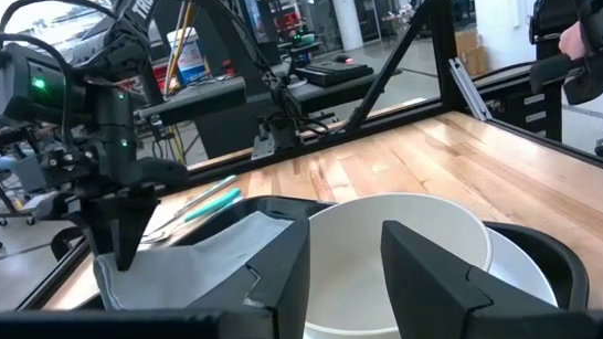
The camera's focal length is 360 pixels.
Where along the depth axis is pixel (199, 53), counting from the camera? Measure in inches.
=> 53.7 inches
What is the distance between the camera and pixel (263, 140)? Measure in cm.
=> 79.8 centimeters
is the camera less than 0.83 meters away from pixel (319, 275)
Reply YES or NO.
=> YES
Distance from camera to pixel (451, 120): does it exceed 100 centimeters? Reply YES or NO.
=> NO
